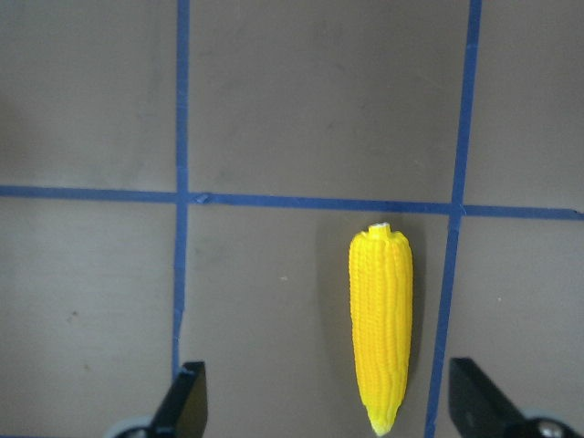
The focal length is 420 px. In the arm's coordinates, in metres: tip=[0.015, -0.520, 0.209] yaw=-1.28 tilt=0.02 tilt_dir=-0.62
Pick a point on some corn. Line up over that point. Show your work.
Corn: pixel (380, 253)
Going straight down, the gripper lands at: (305, 265)
Gap right in the picture ≈ 0.056 m
Gap up in the picture ≈ 0.017 m
Picture right, in the arm's axes = (cos(yaw), sin(yaw)) = (cos(-1.28), sin(-1.28)) = (0.287, -0.958)
Picture up, in the arm's axes = (-sin(yaw), cos(yaw)) = (0.958, 0.287)
Move = gap right × picture right + gap up × picture up = 0.056 × (0.287, -0.958) + 0.017 × (0.958, 0.287) = (0.032, -0.049) m
Goal = tip + move = (0.015, -0.520) + (0.032, -0.049) = (0.047, -0.569) m
Distance to move = √(0.032² + (-0.049)²) = 0.059 m
Lined up already (within 0.02 m)? 0.059 ≥ 0.02, so no
